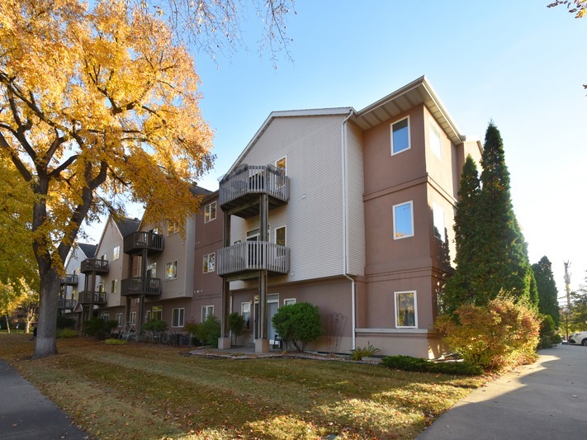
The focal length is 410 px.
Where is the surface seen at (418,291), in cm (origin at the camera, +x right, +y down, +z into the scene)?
(437, 250, 1421)

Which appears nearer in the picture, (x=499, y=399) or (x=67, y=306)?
(x=499, y=399)

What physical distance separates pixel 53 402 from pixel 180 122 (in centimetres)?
1372

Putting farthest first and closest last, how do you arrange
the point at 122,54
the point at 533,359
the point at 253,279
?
the point at 253,279, the point at 122,54, the point at 533,359

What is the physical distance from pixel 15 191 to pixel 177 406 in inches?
422

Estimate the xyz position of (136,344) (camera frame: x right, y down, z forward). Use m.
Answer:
(-9.09, 7.23, 23.61)

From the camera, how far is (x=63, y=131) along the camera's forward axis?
16.0 metres

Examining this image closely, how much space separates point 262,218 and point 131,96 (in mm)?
7693

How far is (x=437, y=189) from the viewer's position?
51.8 ft

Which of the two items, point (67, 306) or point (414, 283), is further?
point (67, 306)

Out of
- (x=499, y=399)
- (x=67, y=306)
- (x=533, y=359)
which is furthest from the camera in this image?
(x=67, y=306)

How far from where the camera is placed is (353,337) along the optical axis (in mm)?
15272

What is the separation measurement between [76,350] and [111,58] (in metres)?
13.4

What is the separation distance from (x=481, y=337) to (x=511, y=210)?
5.25m

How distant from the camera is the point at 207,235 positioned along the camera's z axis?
24984 millimetres

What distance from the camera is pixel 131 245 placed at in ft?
95.0

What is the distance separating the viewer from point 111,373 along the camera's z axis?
36.7ft

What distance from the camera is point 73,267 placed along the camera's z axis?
4998 centimetres

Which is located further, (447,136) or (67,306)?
(67,306)

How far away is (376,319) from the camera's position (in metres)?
15.4

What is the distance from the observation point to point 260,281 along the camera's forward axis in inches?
673

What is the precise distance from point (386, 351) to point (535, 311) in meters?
5.85

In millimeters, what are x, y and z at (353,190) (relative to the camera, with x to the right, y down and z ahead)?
(2443, -1204, 16539)
